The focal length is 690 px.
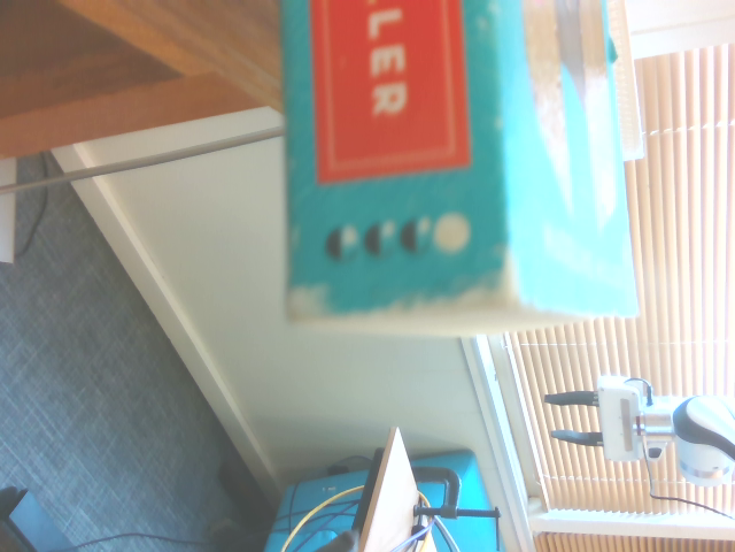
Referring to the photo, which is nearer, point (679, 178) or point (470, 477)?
point (679, 178)

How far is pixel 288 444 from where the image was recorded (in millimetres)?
1890

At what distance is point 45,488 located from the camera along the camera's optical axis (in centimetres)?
132.4

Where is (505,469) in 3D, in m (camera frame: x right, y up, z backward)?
(0.338, -0.494, -1.725)

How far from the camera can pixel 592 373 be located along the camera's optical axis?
1519 millimetres

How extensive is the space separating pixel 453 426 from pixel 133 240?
87.3 cm

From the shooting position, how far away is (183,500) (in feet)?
5.622

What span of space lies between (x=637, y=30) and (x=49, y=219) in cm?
111.9

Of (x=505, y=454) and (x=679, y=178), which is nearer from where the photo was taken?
(x=679, y=178)

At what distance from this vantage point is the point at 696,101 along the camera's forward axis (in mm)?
1111

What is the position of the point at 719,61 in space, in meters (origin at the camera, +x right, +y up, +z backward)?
(0.533, 0.316, -1.069)

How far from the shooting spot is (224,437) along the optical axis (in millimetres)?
1899

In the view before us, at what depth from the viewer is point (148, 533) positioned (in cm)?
159.1

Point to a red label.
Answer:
(436, 151)

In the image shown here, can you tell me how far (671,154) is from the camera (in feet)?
3.837

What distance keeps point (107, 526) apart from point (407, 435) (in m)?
0.720

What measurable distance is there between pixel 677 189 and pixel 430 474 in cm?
64.1

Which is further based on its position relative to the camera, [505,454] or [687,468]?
[505,454]
